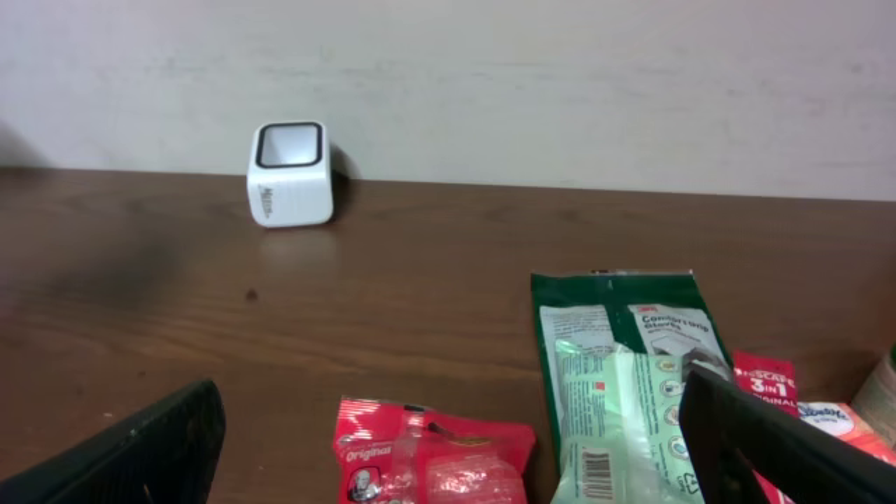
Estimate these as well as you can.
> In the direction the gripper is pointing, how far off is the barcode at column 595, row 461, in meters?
0.097 m
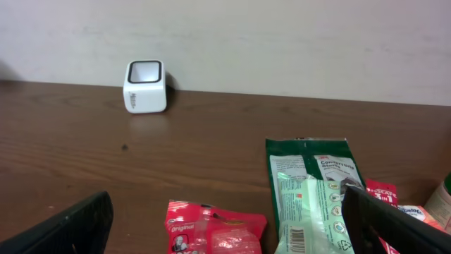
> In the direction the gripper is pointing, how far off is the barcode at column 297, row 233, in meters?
0.097 m
